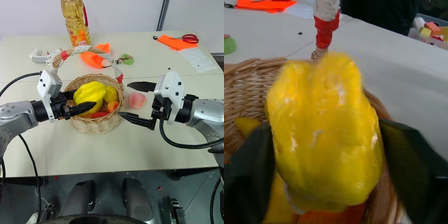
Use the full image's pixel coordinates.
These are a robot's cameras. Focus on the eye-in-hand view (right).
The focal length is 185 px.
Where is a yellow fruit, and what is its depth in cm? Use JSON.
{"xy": [323, 135], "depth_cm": 7.1}
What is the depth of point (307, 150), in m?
0.072
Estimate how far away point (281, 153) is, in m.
0.074
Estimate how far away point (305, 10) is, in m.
0.660
